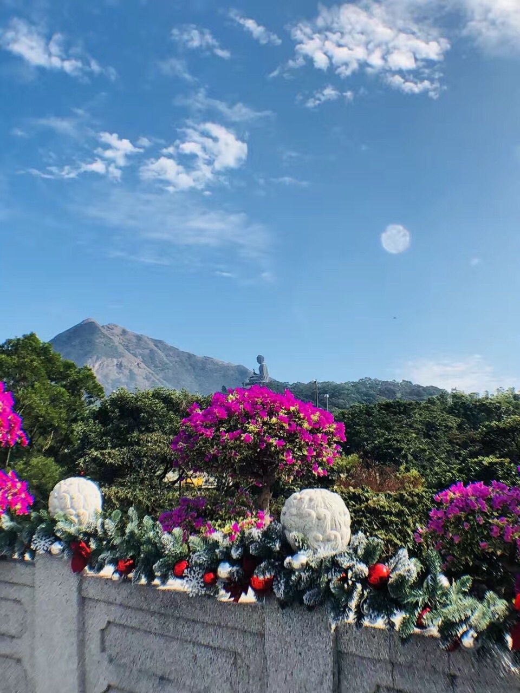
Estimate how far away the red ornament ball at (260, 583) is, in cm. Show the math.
Opposite edges: (249, 584), (272, 584)
Physical size ≈ 10.1 cm
Size in the image = 272 − 249 = 23 px
Focal length ≈ 510 px
Depth = focal length × physical size ÷ size in the image = 510 × 10.1 ÷ 23 = 224.0 cm
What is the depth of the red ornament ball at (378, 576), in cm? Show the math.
Opposite edges: (378, 563), (378, 586)
Physical size ≈ 9.8 cm
Size in the image = 586 − 563 = 23 px
Depth = focal length × physical size ÷ size in the image = 510 × 9.8 ÷ 23 = 217.3 cm
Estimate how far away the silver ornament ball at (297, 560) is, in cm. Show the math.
Opposite edges: (284, 561), (308, 561)
Physical size ≈ 10.5 cm
Size in the image = 308 − 284 = 24 px
Depth = focal length × physical size ÷ size in the image = 510 × 10.5 ÷ 24 = 223.1 cm
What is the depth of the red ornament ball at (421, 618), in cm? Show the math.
Opposite edges: (427, 605), (421, 629)
Physical size ≈ 9.2 cm
Size in the image = √((427 − 421)² + (629 − 605)²) = 25 px
Depth = focal length × physical size ÷ size in the image = 510 × 9.2 ÷ 25 = 187.7 cm
